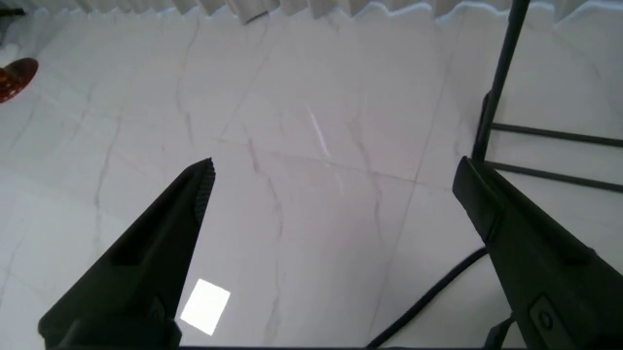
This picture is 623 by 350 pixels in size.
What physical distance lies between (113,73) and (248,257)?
4.588ft

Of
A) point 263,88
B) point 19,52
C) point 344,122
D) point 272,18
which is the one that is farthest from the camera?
point 19,52

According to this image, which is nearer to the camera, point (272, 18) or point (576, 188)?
point (576, 188)

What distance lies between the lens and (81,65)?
1.861m

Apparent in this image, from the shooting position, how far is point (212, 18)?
5.613 feet

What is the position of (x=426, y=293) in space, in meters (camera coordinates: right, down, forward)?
(0.316, 0.313, 0.845)

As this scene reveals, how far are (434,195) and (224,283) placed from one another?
716 mm

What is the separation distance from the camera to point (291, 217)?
1.059m

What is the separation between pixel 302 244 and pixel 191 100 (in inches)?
35.30

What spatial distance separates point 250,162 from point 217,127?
0.262 meters

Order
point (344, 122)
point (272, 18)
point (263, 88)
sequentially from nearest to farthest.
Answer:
point (344, 122) → point (263, 88) → point (272, 18)

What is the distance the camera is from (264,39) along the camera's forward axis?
4.983 feet

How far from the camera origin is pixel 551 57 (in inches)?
41.40

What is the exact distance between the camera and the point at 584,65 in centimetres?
100.6

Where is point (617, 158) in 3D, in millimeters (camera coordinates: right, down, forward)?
(843, -48, 856)

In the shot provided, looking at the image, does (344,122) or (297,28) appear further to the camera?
(297,28)

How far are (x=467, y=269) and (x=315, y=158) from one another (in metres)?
0.586

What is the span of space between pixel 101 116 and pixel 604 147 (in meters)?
2.017

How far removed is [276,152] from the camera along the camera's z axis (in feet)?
3.933

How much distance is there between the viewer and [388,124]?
1112 millimetres

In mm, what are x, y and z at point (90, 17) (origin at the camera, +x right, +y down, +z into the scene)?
(-1470, -1067, 2106)

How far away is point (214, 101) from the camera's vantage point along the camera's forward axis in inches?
55.86

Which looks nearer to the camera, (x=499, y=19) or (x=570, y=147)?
(x=570, y=147)
